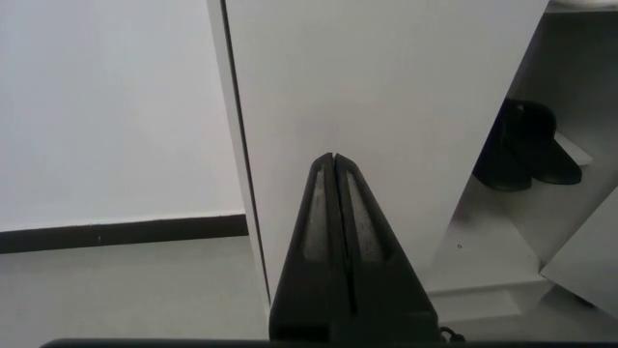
[request] I'd like the distance from the camera to the closed door at pixel (387, 87). Answer in meters. Use a full sentence.
[reply] The depth of the closed door at pixel (387, 87) is 0.283 m.
[request] Is point (88, 293) less than 0.3 m away from where the picture was taken? Answer yes or no.
[reply] no
[request] Can you tell me whether point (131, 264) or point (535, 88) is closer to the camera? Use a full sentence.
[reply] Point (131, 264) and point (535, 88) differ in depth, and the closer of them is point (535, 88).
[request] How far away does point (30, 148) sit from the point where this was shot? Answer in meters. Use a full sentence.
[reply] In this image, the depth of point (30, 148) is roughly 0.632 m.
[request] What's the additional depth of point (214, 317) compared with point (369, 156)? Answer in meters. Use a full sentence.
[reply] The depth of point (214, 317) exceeds that of point (369, 156) by 0.362 m.
